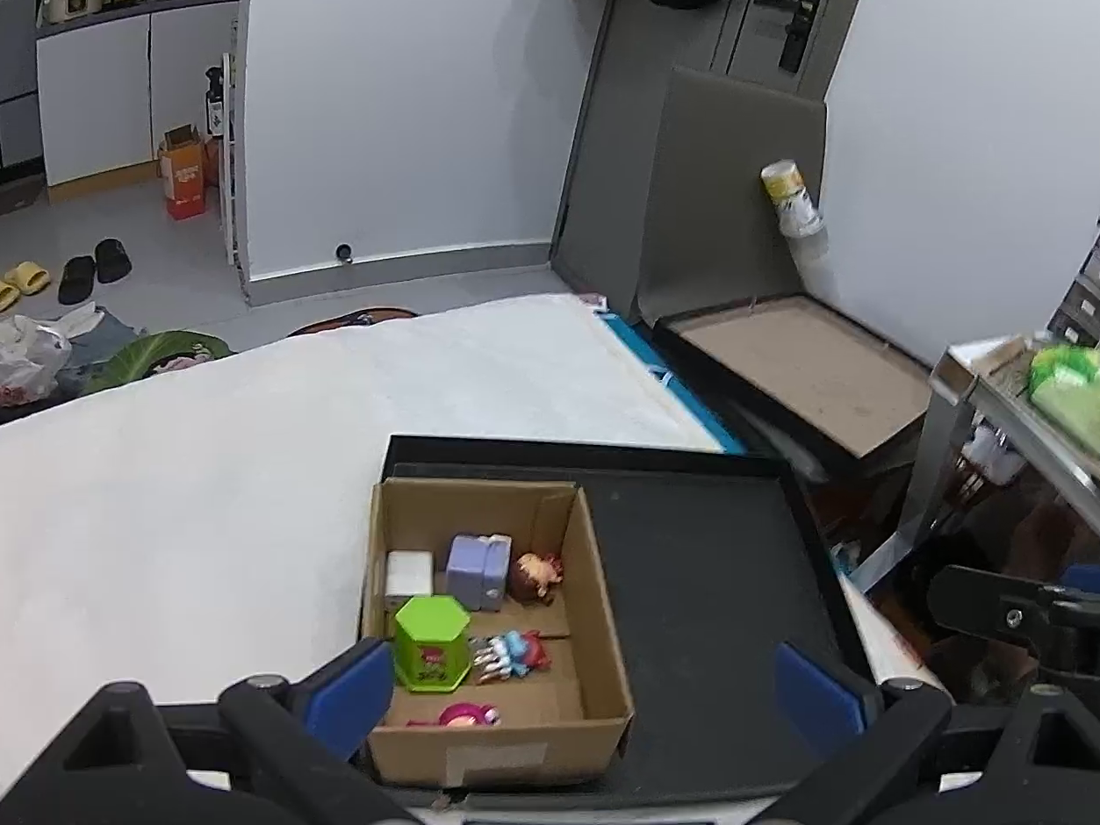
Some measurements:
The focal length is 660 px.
If you stretched a string from the cardboard box seen at (498, 626) straight to the green hexagonal container seen at (432, 641), how long would it be (centimeters)? Roughly is fine. Leave out the unit. 8
If you stretched a string from the black tray seen at (708, 599) straight to the lilac block seen at (478, 570), how long would it be (centimeters)? Roughly is fine. Leave out the unit. 21
If you stretched a string from the small white cube seen at (410, 577) straight to the white bed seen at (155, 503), how long would it be (centimeters)? Roughly is fine. Leave out the unit. 27
width check, the lilac block vs 10 cm: is it wider
Reply YES or NO. NO
What is the distance between the camera and the white bed (centimeters)? Roughly is fine. Leave out the unit. 52
How do the green hexagonal container and the small white cube compare, which is closer to the camera? green hexagonal container
